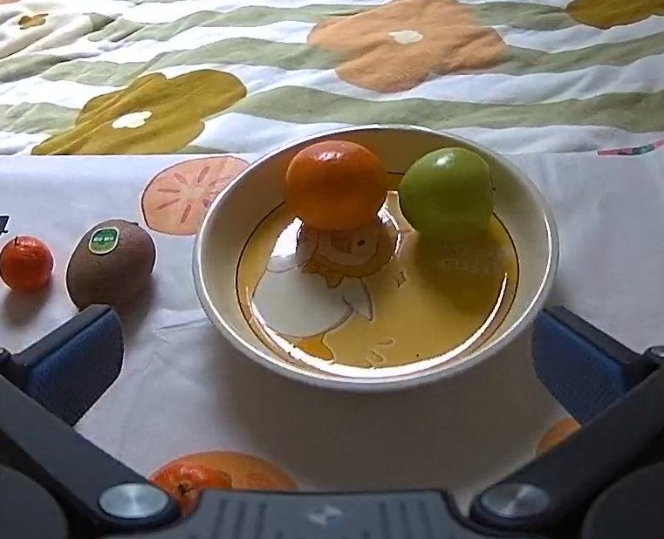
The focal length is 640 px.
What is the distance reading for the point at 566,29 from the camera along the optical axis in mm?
890

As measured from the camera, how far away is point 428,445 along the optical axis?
12.00 inches

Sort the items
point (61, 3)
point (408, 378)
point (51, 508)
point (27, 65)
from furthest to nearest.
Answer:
1. point (61, 3)
2. point (27, 65)
3. point (408, 378)
4. point (51, 508)

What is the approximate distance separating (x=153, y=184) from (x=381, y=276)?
191 millimetres

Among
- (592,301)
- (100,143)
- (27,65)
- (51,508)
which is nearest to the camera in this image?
(51,508)

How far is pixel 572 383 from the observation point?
0.117m

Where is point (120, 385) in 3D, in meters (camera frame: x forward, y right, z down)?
(0.342, -0.114, 0.066)

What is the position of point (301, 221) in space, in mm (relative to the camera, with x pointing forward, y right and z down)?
(408, -19, -30)

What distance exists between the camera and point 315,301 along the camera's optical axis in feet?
1.195

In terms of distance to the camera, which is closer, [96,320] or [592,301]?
[96,320]

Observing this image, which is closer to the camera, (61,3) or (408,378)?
(408,378)

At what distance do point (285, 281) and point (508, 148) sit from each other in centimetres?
42.8

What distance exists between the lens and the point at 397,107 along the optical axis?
2.636 ft

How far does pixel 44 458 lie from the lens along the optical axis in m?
0.068

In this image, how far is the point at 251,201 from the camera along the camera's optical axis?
0.403m

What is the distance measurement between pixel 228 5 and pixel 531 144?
0.614m

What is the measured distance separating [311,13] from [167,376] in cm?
80.4

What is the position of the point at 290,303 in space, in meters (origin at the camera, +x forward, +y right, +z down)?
(0.364, -0.023, 0.019)

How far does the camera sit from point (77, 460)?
6.8cm

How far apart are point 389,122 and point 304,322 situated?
48.6cm

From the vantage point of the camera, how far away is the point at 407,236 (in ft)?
1.281

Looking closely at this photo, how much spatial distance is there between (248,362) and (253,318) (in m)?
0.026
